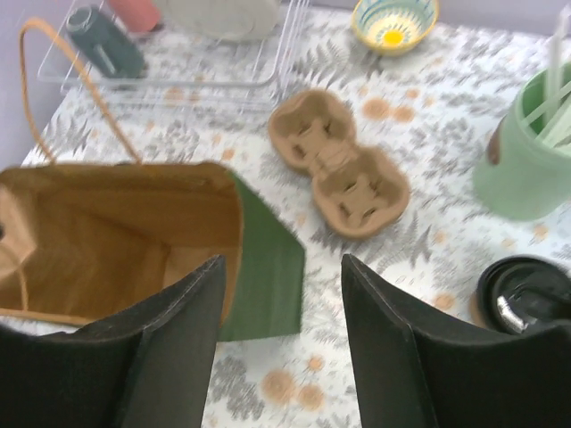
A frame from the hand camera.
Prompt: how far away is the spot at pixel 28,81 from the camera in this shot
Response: 66.3 centimeters.

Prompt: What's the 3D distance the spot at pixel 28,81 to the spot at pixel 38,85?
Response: 1.7 centimeters.

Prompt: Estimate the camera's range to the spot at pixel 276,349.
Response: 44.5 centimeters.

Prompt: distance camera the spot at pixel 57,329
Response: 52.2 centimeters.

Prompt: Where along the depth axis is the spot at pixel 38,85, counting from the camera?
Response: 67.8 centimeters.

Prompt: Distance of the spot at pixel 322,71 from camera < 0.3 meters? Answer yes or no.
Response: No.

